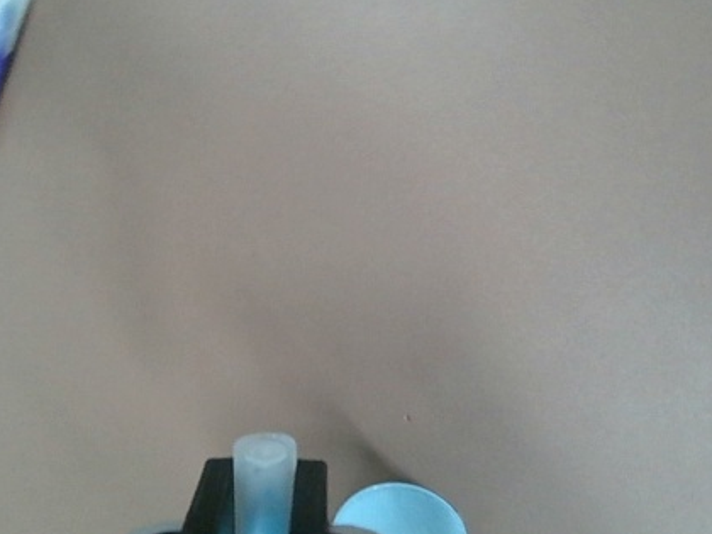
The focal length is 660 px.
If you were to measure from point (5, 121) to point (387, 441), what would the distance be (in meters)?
0.286

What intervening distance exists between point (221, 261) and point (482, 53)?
0.585ft

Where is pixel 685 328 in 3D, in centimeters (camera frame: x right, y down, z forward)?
(17.5, 3.3, 36.0)

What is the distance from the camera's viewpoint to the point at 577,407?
0.373 m

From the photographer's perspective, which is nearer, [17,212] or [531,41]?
[531,41]

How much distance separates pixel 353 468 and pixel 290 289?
0.114 meters

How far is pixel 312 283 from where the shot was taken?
367mm

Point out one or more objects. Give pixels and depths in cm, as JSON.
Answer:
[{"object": "blue cup", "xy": [402, 524], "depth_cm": 38.9}]

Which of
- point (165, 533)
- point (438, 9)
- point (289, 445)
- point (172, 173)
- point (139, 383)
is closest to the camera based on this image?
point (165, 533)

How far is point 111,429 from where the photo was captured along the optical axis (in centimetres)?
39.4

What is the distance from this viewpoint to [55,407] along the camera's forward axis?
393 millimetres

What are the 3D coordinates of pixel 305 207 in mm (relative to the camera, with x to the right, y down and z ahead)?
(-28, -32, 358)

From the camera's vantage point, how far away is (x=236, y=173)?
0.357 m

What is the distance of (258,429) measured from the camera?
1.272ft

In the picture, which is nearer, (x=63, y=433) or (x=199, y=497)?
(x=199, y=497)

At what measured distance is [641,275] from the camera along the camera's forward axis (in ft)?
1.167

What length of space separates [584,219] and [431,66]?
11.3 cm

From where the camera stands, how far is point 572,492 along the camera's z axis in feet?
1.258
